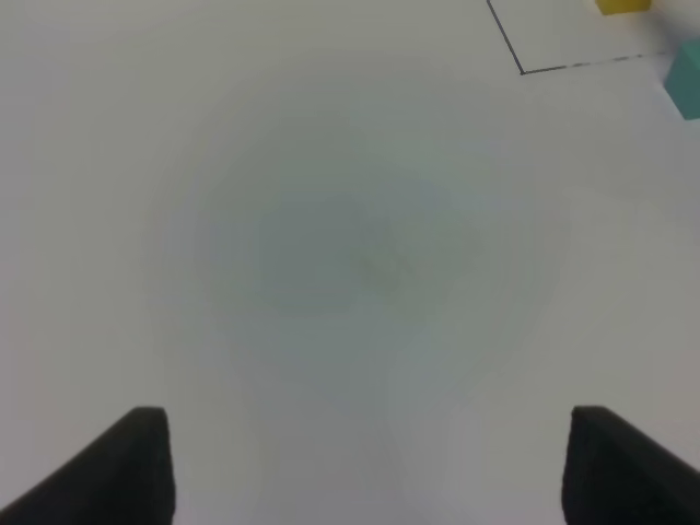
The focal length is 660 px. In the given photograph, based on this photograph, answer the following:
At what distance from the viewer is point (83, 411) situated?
0.356 meters

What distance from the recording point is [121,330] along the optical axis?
386 millimetres

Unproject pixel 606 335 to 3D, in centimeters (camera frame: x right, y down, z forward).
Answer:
(14.5, 4.0, 38.8)

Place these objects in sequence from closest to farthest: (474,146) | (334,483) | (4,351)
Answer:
1. (334,483)
2. (4,351)
3. (474,146)

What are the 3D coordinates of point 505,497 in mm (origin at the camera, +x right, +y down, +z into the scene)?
(75, 115, 335)

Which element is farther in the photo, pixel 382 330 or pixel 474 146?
pixel 474 146

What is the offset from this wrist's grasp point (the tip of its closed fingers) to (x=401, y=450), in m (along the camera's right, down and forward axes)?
(0.021, 0.066, 0.224)

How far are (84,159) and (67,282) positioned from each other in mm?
103

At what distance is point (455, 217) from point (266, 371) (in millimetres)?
161

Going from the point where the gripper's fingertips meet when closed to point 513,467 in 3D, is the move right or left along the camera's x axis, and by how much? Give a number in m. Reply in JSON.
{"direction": "right", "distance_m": 0.078}

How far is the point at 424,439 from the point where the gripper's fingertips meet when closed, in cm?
23.8

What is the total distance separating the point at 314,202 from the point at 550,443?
1.141 feet

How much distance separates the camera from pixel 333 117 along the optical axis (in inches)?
19.27

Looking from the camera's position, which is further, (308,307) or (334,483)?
(308,307)

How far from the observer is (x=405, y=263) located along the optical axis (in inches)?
16.37

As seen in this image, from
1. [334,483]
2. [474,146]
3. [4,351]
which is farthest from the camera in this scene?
[474,146]

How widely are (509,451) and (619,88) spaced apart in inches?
12.08

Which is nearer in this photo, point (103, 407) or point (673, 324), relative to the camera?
point (103, 407)

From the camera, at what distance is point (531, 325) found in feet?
1.284

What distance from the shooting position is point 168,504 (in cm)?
9.4

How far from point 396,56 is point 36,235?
0.296m

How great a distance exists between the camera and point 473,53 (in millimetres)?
532

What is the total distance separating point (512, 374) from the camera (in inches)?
14.69

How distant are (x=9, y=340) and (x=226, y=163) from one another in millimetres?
177

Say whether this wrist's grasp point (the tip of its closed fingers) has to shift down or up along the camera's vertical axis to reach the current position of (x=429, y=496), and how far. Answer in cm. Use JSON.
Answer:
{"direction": "down", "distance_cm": 8.5}

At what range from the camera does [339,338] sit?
0.385 m

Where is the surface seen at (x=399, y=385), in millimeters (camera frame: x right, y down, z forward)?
(24, 66, 369)
